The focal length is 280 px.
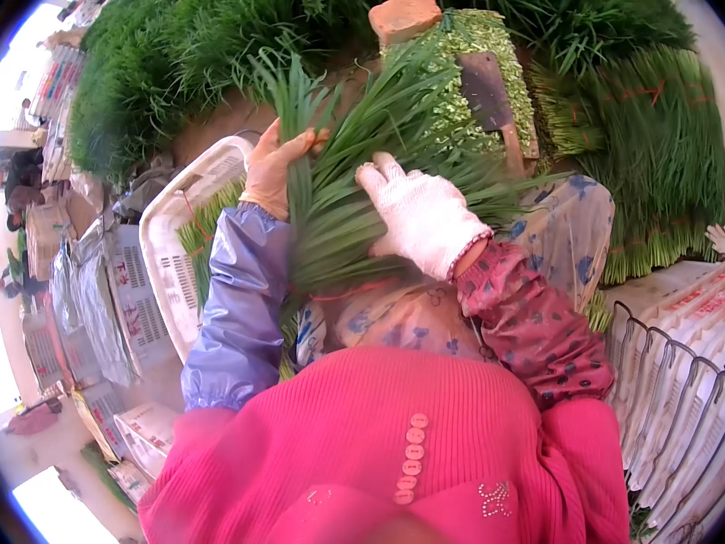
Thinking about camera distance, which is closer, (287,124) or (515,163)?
(287,124)

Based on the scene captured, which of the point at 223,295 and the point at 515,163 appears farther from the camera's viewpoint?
the point at 515,163

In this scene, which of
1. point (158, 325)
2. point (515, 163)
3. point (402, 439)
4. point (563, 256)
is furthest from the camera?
point (158, 325)

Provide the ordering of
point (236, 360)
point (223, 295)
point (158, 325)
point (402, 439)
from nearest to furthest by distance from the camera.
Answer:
point (402, 439), point (236, 360), point (223, 295), point (158, 325)

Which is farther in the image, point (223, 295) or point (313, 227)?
point (313, 227)

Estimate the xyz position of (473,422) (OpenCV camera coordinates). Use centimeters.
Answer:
(8.2, 11.3, 17.5)

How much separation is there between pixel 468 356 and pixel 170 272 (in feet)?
2.650

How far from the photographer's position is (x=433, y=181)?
0.914 feet

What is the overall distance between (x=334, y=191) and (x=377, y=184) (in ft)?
0.206

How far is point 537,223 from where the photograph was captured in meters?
0.335

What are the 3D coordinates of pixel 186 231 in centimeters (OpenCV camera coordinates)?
(-55.7, -12.3, 74.5)

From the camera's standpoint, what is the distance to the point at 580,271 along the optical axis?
30.7 centimetres

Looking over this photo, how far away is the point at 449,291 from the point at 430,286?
2.4cm

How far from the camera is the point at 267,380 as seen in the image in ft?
0.904

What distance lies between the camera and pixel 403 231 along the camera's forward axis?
27.7 centimetres

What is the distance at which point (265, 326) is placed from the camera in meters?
0.308

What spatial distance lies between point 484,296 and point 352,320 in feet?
0.523

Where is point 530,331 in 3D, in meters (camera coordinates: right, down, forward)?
(0.155, 0.056, 0.220)

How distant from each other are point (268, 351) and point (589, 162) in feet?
3.234

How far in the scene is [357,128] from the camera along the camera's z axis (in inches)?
12.09

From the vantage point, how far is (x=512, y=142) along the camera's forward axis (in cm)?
43.6

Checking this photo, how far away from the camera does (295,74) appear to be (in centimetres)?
28.8

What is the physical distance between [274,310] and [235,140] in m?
0.421
